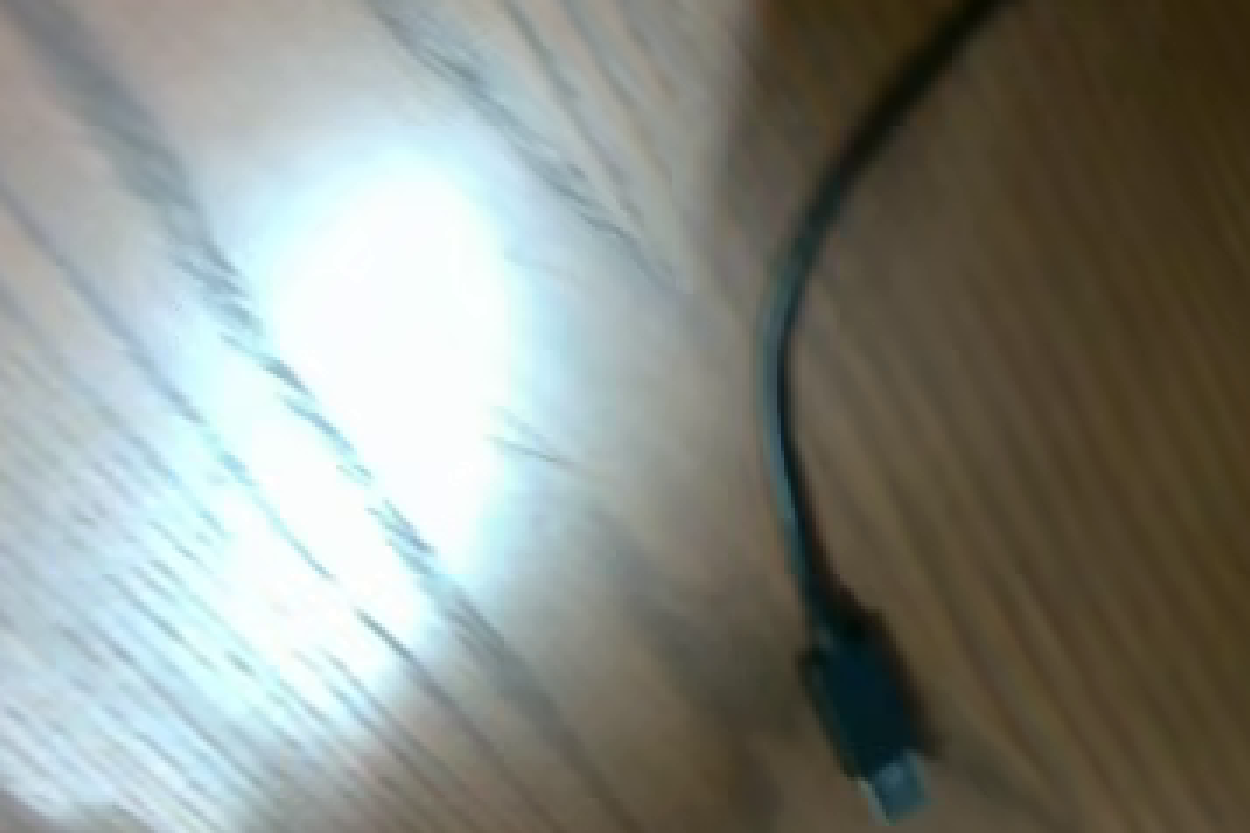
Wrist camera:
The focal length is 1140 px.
Input: For a two-finger grasp, how wide is the black plug (centimetres)?
Output: roughly 1.7 cm
